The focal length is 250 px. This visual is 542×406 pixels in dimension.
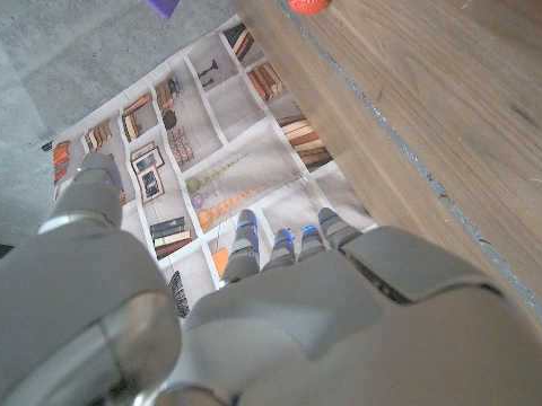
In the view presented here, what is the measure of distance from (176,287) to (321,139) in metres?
0.496

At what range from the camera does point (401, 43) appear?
0.261m

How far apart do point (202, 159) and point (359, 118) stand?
1.529ft

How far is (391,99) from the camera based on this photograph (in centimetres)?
31.6

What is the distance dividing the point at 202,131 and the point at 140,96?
0.331 meters

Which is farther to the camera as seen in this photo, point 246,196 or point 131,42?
point 131,42

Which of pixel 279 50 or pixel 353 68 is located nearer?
pixel 353 68

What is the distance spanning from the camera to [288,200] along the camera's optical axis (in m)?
0.628

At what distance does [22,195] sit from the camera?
1.088 metres

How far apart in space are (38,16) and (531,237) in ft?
3.609

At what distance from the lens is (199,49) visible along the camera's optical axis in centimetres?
91.3

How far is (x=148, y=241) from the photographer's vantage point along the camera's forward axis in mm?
669

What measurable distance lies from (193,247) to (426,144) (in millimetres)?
531

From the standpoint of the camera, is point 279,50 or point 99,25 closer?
point 279,50

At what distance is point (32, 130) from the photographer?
89.7 centimetres

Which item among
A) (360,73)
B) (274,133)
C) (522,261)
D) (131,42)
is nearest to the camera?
(522,261)

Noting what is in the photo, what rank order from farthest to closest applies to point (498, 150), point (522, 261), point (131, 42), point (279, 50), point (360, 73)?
point (131, 42)
point (279, 50)
point (360, 73)
point (522, 261)
point (498, 150)

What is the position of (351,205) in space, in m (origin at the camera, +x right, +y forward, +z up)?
(0.185, 0.595, -0.007)

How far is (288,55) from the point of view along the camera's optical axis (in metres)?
0.597

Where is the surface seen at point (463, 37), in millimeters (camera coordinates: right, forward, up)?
(145, 201, 114)

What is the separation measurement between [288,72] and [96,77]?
692 millimetres

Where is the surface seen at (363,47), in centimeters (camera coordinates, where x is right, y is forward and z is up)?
(11.3, 32.3, 17.6)

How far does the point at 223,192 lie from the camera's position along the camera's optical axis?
67.6 centimetres
